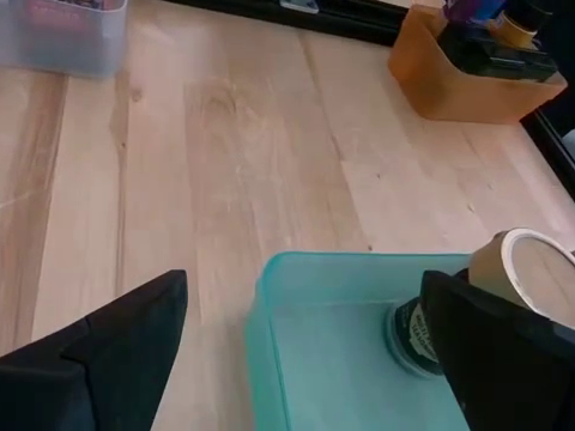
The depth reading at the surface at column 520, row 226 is 40.5 centimeters.
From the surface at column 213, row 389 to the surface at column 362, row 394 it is 9.7 centimeters.
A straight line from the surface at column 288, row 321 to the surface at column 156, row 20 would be 32.8 centimeters long.
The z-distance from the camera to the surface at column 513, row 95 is 46.4 centimeters.
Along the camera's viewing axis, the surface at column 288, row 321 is 26.2 centimeters out.
